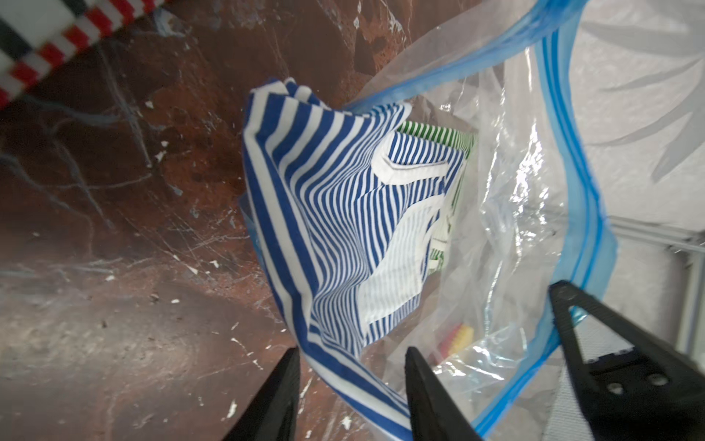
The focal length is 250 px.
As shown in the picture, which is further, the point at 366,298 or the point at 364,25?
the point at 366,298

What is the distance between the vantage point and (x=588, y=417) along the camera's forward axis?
0.16 meters

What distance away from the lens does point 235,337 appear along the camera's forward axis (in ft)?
0.54

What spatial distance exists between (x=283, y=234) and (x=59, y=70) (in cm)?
9.7

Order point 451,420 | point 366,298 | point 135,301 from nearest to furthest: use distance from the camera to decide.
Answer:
point 451,420, point 135,301, point 366,298

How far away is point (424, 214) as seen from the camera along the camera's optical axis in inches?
11.42

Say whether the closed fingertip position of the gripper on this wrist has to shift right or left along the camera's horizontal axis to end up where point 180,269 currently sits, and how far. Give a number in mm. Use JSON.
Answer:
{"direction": "left", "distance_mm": 91}

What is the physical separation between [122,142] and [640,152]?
2.371ft

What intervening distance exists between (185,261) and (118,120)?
0.221 feet

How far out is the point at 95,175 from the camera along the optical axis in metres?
0.10

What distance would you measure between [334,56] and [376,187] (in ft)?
0.31

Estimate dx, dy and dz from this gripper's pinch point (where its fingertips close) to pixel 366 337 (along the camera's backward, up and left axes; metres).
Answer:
(-0.171, -0.068, -0.017)

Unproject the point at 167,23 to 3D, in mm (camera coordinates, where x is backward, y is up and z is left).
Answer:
(-105, 78, 78)

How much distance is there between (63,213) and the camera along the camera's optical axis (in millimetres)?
97

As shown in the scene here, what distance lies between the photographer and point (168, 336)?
0.14 meters

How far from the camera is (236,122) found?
0.442 feet

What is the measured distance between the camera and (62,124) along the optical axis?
9.1 cm

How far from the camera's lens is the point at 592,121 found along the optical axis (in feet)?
1.47

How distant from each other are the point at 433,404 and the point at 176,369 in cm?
15.0

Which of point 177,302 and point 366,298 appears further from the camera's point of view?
point 366,298

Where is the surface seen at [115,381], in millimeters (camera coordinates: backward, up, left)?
(-123, -76, 118)

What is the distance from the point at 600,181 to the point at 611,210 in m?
0.11

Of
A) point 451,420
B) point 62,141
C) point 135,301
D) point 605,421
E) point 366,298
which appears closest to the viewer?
point 451,420

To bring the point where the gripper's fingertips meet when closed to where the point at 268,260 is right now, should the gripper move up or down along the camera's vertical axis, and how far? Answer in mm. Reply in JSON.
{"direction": "up", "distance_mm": 37}

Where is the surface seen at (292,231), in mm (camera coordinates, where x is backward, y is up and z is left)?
(-91, -4, 22)

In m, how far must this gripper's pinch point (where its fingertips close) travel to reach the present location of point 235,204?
0.10

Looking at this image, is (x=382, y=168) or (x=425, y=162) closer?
(x=382, y=168)
